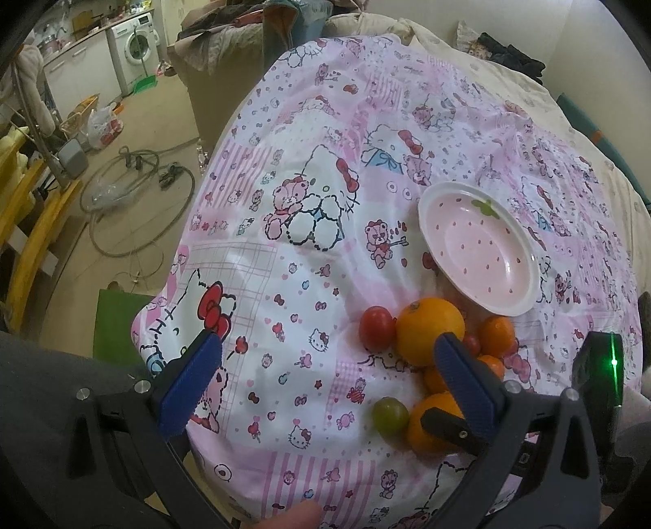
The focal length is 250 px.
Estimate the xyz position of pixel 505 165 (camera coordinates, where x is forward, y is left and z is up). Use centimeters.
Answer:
(38.6, -36.3, 19.6)

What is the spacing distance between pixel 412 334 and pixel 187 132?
1402mm

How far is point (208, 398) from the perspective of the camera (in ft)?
0.518

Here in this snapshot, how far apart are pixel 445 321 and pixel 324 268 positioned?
0.372 feet

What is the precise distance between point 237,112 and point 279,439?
39.9 cm

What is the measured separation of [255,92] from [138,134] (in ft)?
4.586

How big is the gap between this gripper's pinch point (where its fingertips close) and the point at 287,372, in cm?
7.3

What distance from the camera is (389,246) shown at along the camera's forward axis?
0.820 ft

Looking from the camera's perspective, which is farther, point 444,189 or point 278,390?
point 444,189

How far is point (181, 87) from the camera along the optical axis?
135.3cm

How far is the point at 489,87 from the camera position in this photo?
66.4 centimetres

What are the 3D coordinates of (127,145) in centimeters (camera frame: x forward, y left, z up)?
(101.6, 119.3, 69.4)

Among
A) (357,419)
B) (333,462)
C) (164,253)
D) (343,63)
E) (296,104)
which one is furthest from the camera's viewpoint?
(164,253)

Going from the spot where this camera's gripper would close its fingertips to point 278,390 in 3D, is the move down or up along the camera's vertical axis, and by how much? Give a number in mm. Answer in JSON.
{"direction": "down", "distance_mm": 62}

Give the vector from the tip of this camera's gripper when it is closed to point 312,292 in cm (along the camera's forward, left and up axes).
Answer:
(8.5, 1.3, 0.8)

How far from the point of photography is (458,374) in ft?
0.262

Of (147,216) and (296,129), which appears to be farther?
(147,216)

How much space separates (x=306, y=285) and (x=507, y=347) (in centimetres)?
21.1

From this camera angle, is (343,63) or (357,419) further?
(343,63)

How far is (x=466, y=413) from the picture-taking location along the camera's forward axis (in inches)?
2.66

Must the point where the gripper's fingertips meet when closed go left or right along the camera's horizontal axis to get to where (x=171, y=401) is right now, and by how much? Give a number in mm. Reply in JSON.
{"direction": "left", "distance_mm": 49}

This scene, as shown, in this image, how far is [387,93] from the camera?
1.358ft

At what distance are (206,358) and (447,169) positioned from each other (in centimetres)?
38.2

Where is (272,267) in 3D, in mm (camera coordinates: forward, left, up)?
(215, 47, -5)

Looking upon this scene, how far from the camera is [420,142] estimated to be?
14.16 inches

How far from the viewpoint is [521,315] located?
0.774ft

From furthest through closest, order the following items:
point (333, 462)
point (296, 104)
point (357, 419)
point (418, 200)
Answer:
point (296, 104) → point (418, 200) → point (357, 419) → point (333, 462)
